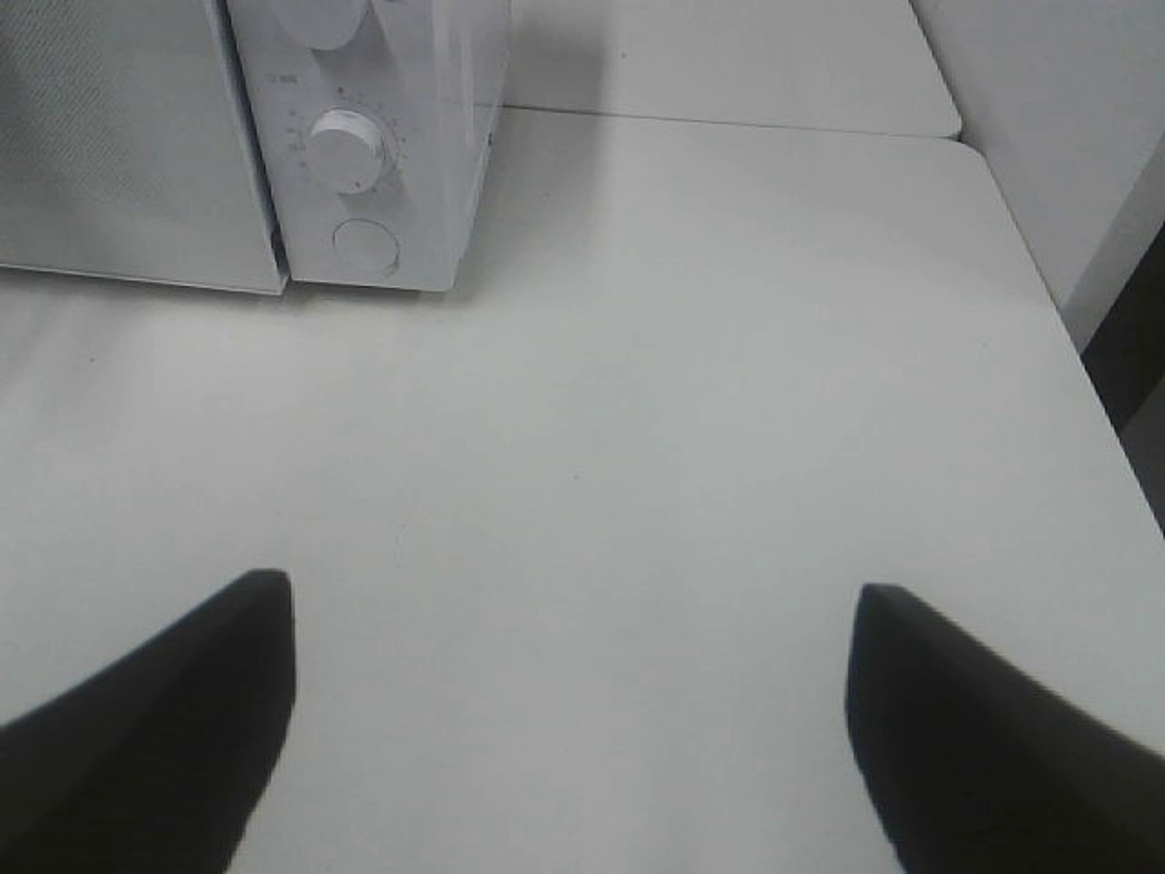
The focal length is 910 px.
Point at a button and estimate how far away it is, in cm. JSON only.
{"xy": [361, 241], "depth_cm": 49.5}
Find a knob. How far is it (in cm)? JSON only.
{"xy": [350, 155], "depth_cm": 44.1}
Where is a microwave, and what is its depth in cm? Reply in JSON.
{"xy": [212, 144], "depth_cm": 45.9}
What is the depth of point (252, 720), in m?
0.10
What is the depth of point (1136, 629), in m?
0.40
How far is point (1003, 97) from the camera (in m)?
0.65
